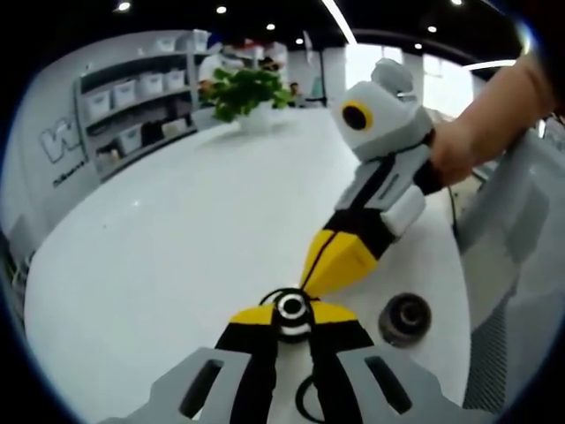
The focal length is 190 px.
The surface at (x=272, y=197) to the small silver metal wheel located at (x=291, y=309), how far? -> It comes to 7.4in.
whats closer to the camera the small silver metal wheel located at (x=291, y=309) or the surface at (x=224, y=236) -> Going with the small silver metal wheel located at (x=291, y=309).
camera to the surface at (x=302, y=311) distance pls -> 4.6in or so.
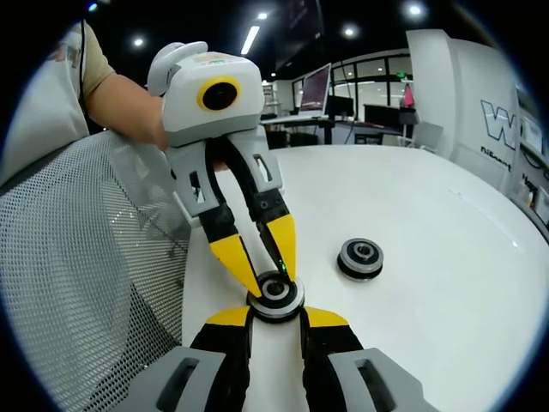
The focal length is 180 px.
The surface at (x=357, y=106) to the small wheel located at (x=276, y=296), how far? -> It comes to 149.4in.
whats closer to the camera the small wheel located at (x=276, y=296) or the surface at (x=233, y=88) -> Going with the surface at (x=233, y=88).
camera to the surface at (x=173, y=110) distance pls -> 3.3in or so.
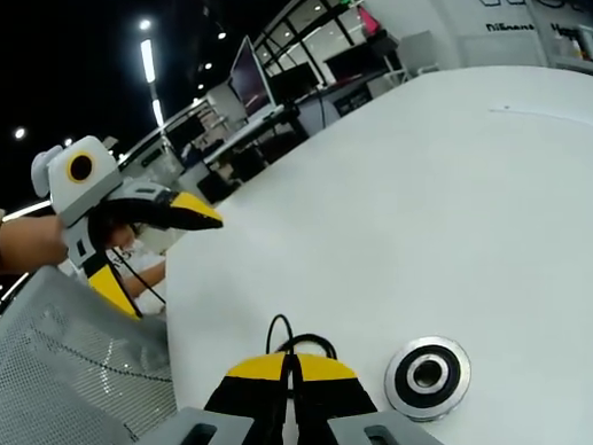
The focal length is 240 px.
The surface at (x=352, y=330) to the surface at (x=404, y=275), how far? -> It comes to 2.1in.
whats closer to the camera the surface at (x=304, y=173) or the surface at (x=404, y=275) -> Going with the surface at (x=404, y=275).
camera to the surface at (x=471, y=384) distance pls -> 3.0in or so.
